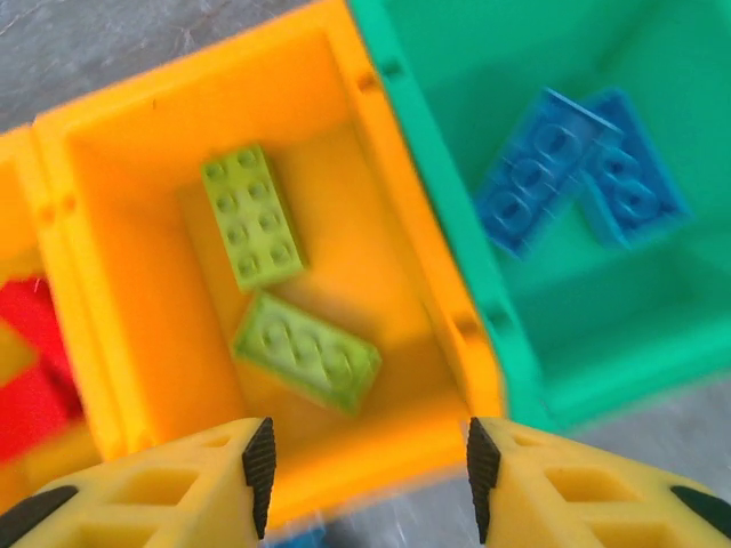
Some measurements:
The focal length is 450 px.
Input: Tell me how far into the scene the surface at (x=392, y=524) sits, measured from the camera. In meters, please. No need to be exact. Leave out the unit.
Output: 0.21
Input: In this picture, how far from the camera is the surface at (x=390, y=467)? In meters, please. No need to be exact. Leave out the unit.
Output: 0.17
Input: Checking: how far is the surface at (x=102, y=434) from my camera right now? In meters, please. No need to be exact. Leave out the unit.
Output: 0.15
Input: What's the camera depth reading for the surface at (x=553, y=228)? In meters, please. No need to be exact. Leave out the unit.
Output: 0.21
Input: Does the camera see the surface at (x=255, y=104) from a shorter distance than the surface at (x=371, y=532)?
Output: Yes
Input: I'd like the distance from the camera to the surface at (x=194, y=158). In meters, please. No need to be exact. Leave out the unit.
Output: 0.20
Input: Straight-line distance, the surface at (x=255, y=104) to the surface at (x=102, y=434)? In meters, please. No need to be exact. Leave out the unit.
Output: 0.13
